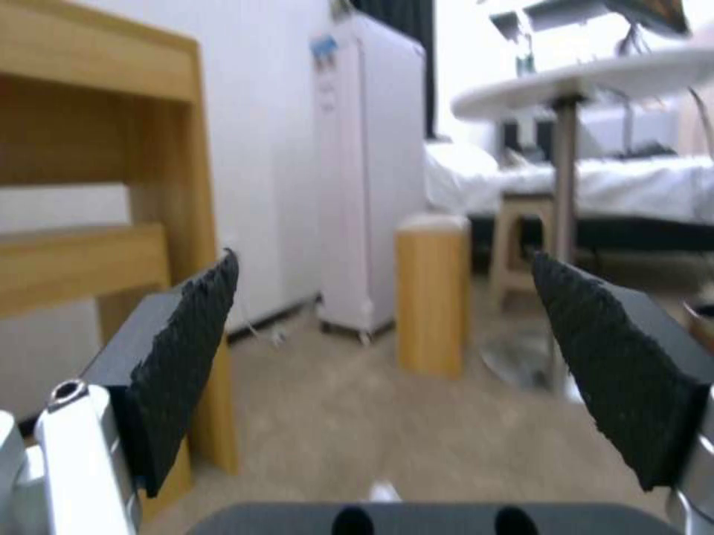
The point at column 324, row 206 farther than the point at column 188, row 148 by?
~0.8 m
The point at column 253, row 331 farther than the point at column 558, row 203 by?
~0.6 m
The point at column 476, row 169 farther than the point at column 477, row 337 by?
~0.8 m
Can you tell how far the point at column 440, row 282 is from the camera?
~1.2 m
